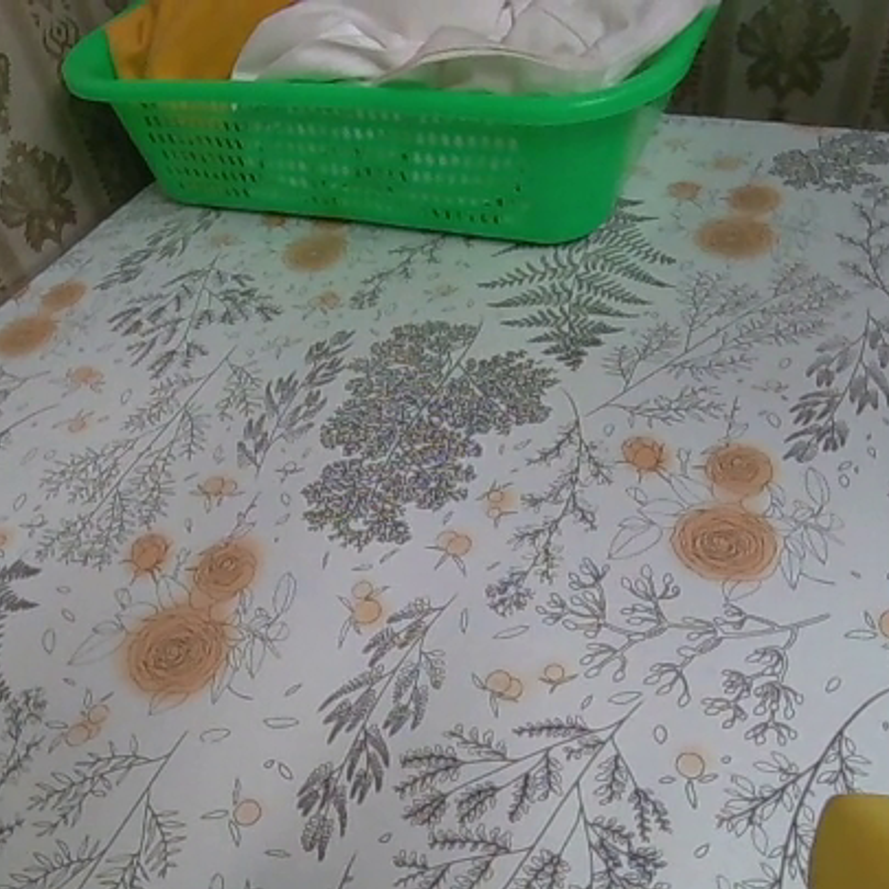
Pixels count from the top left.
(1) Is the basket near (459, 163) positioned to the left or right of the gripper in this frame?
Solution: Right, I think.
(2) How far forward of the tool tip is the basket near (459, 163), along the tool axis? Round it.
Solution: Approximately 41 centimeters.
(3) Is the basket near (459, 163) higher or lower than the gripper's aim point in the wrist camera, and by what distance? Round it.
Solution: Roughly 5 centimeters up.
